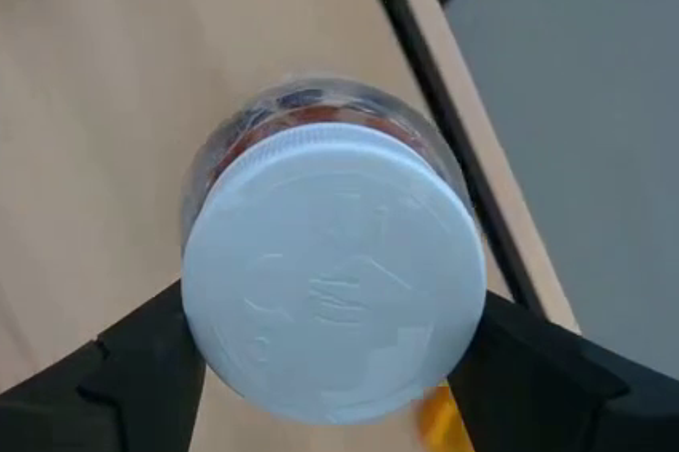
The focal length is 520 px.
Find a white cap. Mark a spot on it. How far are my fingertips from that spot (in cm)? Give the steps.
Where the fingertips would meet: pixel (331, 293), depth ≈ 10.9 cm
White cap: pixel (334, 262), depth ≈ 8.2 cm
Forward = object depth - fingertip depth = 8.2 - 10.9 = -2.7 cm
Right of the fingertips ≈ -0.2 cm
Down from the fingertips ≈ -0.9 cm
Distance = √(forward² + right² + down²) = √((-2.7)² + (-0.2)² + (-0.9)²) = 2.9 cm
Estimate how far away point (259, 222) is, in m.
0.081
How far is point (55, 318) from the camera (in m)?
0.221
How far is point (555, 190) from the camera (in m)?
1.108
